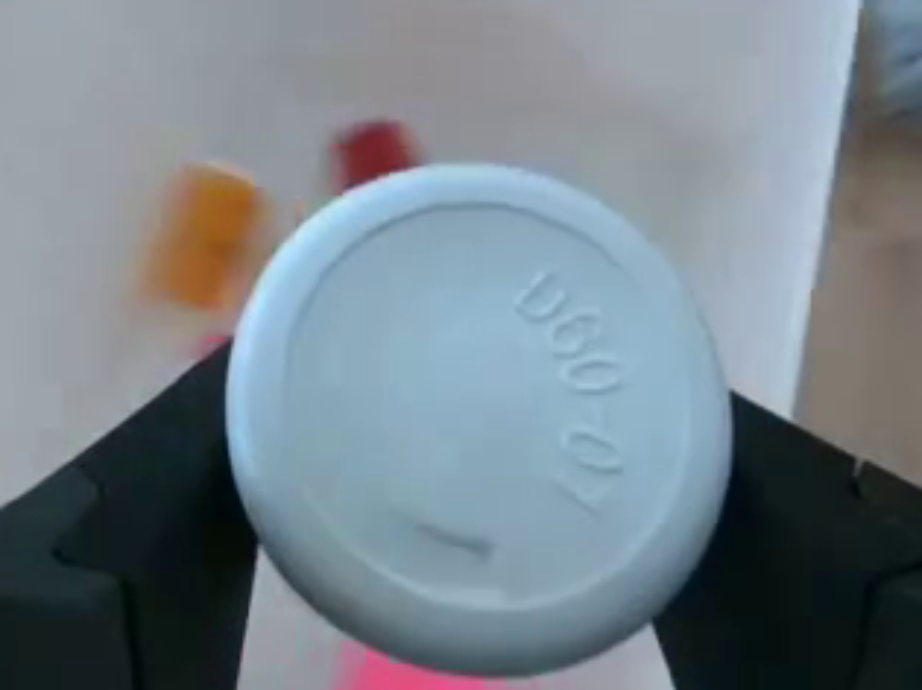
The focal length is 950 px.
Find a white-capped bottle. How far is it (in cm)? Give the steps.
Pixel: (475, 410)
Edge pixels: (477, 165), (477, 673)
Apparent size = 673 - 165 = 508 px
Real size ~ 4.0 cm
Depth = focal length * real size / apparent size = 950 * 4.0 / 508 = 7.5 cm
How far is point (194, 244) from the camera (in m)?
0.479
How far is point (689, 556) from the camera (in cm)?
7.2
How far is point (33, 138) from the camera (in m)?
0.378
